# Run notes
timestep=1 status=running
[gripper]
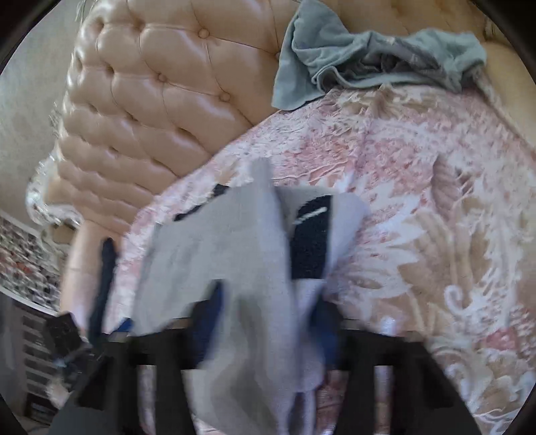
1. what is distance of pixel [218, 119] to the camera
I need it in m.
0.372m
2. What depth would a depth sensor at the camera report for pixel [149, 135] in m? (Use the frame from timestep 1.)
0.390m
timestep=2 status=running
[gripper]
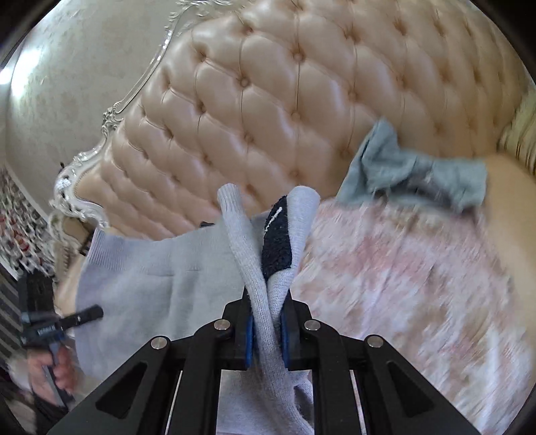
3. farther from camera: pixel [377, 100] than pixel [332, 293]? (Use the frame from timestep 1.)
Yes
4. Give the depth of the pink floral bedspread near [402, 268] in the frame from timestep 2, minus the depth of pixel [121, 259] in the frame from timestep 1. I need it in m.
-0.269m
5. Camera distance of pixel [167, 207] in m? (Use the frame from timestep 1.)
0.418m
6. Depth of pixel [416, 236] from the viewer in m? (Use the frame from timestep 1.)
0.097m
